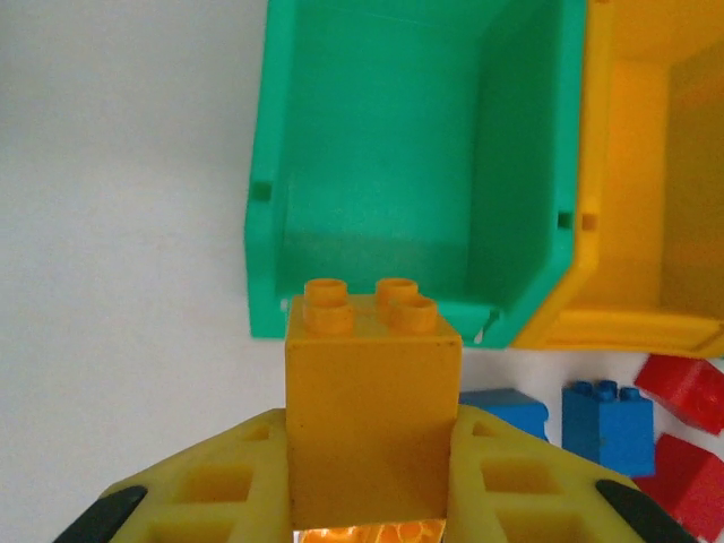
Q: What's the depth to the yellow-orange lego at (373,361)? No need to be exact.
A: 0.08 m
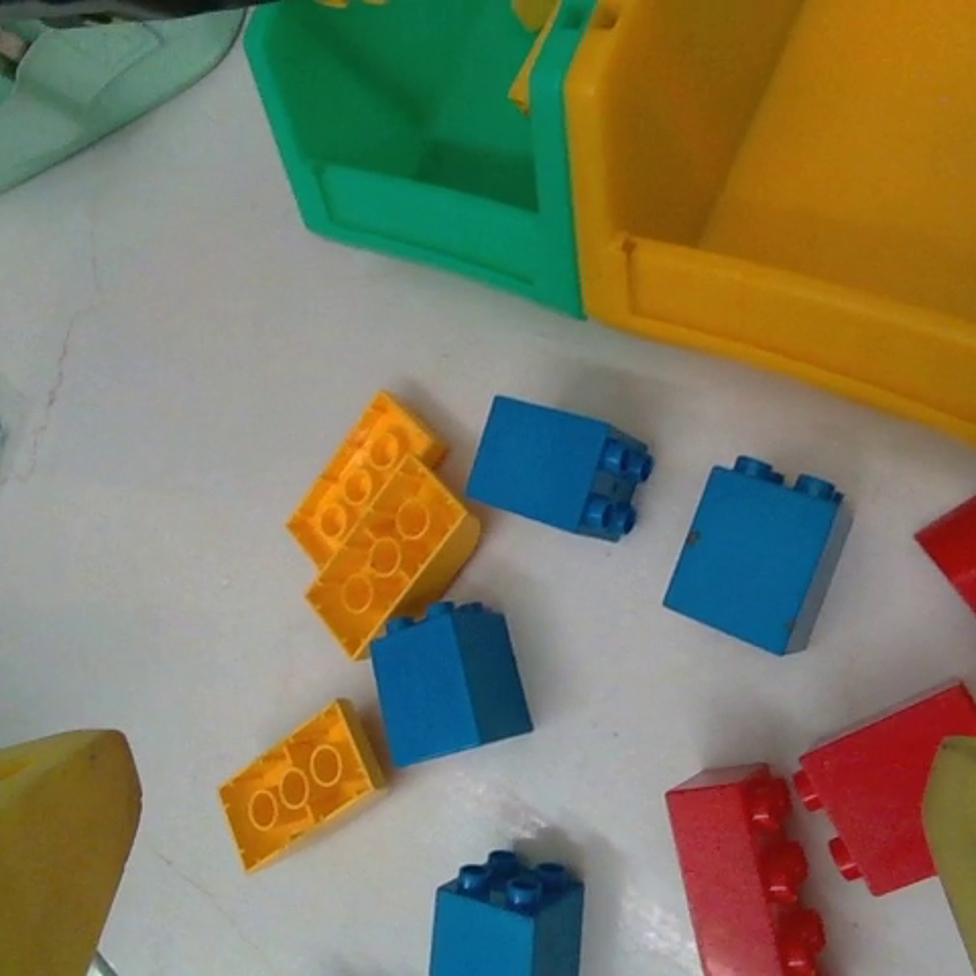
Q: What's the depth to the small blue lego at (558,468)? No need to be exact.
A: 0.22 m
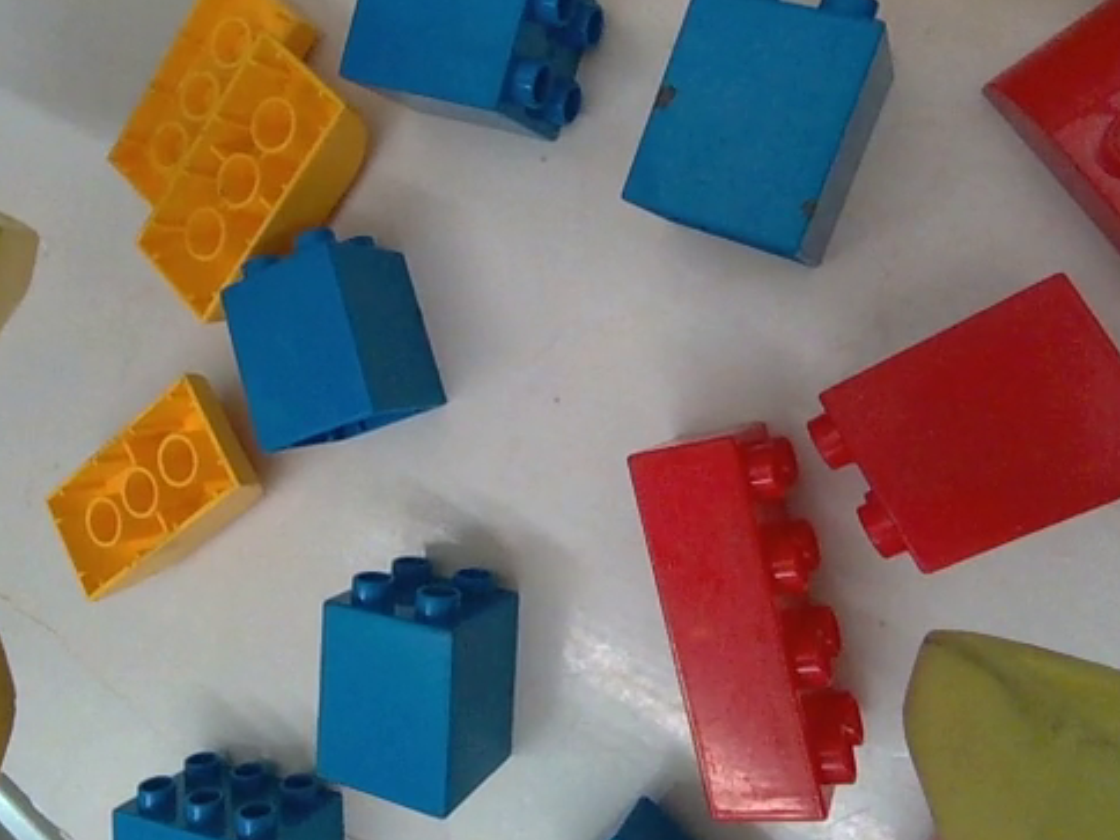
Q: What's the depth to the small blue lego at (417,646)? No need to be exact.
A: 0.18 m
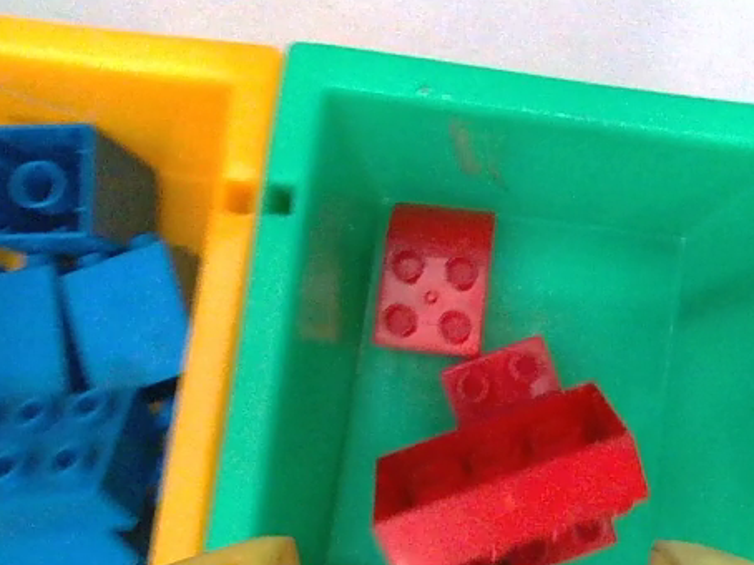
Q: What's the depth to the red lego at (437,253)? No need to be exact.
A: 0.19 m
